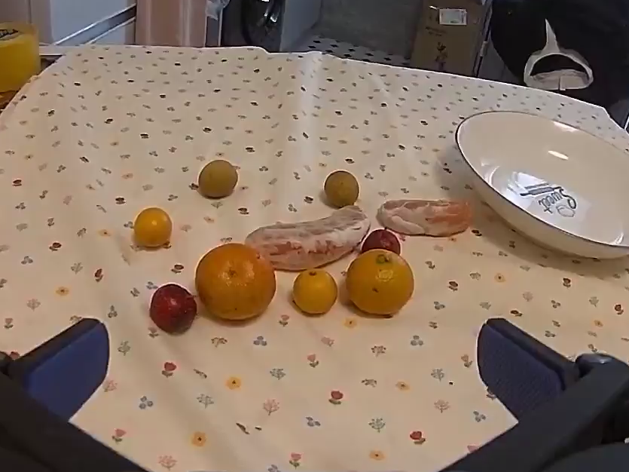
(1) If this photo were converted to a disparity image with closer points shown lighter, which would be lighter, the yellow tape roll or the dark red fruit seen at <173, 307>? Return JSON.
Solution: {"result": "the dark red fruit"}
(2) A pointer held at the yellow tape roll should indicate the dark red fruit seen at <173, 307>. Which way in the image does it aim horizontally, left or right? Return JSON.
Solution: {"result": "right"}
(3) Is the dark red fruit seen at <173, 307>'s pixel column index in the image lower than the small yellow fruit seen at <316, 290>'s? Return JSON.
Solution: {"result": "yes"}
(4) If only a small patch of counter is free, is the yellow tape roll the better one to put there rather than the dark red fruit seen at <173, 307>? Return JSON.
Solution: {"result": "no"}
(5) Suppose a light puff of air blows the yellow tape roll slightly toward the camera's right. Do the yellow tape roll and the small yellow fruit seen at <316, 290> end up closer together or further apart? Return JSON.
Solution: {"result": "closer together"}
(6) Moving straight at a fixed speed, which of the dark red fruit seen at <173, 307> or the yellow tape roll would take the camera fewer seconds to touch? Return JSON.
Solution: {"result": "the dark red fruit"}
